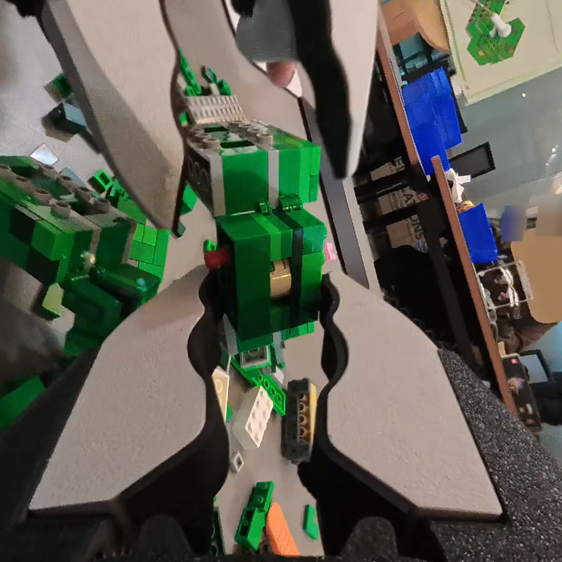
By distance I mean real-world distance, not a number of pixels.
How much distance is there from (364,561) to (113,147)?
10.1 centimetres

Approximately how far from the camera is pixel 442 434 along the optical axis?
0.07 metres

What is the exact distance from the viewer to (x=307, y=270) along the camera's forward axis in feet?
0.38

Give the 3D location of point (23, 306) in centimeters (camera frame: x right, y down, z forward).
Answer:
(-8.7, 0.9, 13.7)

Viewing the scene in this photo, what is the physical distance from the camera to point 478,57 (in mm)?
403

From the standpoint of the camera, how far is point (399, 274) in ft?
6.00

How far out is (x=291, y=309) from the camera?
12.3 cm

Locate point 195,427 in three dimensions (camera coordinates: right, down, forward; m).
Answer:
(-0.015, 0.027, 0.072)

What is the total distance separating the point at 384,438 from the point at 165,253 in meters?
0.15

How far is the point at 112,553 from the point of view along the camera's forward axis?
0.06 m

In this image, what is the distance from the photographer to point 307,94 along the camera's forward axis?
571 millimetres

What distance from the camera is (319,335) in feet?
1.19

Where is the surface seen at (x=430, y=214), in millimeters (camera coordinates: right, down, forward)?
(600, -258, 1695)

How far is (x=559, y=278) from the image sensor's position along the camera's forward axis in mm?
1472
